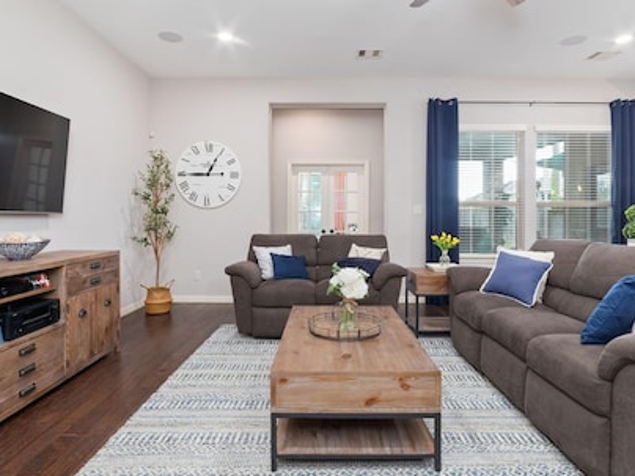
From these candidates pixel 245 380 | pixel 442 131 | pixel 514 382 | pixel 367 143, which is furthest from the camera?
pixel 367 143

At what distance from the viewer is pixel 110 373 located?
2992 mm

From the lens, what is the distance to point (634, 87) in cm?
530

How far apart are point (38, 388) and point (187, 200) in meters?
3.16

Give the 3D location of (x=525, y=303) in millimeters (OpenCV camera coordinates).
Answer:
(1546, 485, 3028)

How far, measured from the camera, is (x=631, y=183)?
5166 millimetres

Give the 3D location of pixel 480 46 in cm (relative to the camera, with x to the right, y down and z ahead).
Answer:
(175, -206, 427)

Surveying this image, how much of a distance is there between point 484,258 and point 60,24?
535cm

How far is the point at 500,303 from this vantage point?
3.01 metres

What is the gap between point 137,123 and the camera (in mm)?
4911

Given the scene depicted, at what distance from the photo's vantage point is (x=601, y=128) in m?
5.30

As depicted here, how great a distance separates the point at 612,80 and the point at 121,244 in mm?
6537

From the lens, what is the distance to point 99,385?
2.77 metres

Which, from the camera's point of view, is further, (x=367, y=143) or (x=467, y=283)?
(x=367, y=143)

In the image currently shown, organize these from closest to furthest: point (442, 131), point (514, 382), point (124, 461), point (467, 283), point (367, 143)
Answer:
point (124, 461)
point (514, 382)
point (467, 283)
point (442, 131)
point (367, 143)

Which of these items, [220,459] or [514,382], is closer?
[220,459]

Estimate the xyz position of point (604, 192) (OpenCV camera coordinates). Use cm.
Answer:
(380, -61, 534)

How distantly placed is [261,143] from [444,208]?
99.0 inches

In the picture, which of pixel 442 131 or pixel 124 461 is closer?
pixel 124 461

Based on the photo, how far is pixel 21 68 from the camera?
2.99 meters

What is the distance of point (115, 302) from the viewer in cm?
337

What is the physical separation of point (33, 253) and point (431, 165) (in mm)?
4326

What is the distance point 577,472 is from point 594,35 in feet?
13.4
